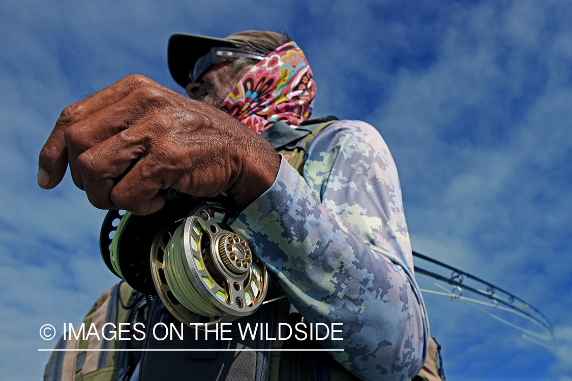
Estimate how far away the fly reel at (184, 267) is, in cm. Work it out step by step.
Endpoints: (105, 263), (261, 263)
Real size ≈ 13.2 cm
Apparent size = 261 - 105 = 156 px
Focal length ≈ 780 px
Distance from the camera = focal length * real size / apparent size = 780 * 13.2 / 156 = 66.0 cm
